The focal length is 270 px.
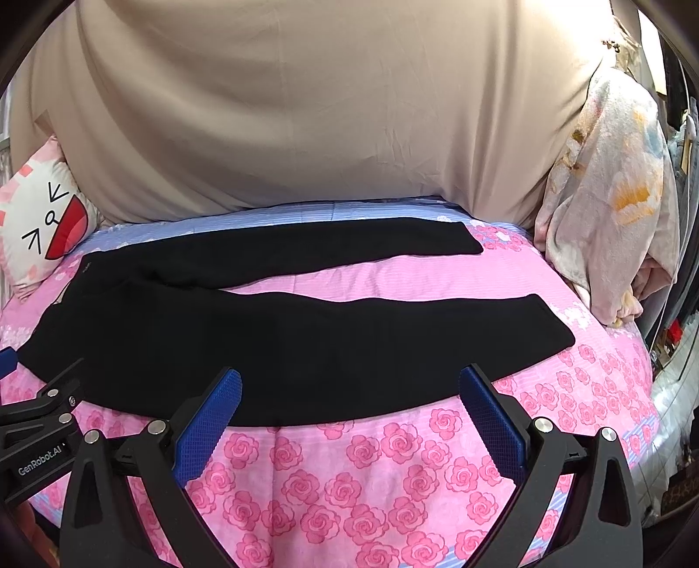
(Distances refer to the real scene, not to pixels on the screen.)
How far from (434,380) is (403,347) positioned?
54mm

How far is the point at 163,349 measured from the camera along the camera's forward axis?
0.860ft

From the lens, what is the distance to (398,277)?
424 mm

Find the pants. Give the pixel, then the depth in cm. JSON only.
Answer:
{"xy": [271, 341], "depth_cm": 29.3}

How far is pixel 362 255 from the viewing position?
455mm

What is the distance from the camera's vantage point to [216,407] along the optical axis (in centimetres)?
8.6

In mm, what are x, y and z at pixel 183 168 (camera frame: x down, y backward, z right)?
(-259, -441, -345)

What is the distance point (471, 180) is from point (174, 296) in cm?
63.0

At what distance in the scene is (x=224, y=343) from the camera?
0.284 m

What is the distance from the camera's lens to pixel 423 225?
543 millimetres

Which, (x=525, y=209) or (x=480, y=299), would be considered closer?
(x=480, y=299)

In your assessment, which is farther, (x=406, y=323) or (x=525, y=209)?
(x=525, y=209)

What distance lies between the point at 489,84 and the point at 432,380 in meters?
0.563

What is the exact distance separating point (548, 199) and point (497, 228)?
0.159 meters

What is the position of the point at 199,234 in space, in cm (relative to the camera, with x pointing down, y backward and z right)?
(-11.9, -47.8, -30.3)

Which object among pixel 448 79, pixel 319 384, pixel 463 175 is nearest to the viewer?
pixel 319 384

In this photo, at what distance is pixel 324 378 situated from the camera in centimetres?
26.4

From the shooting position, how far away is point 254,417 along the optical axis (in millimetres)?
223
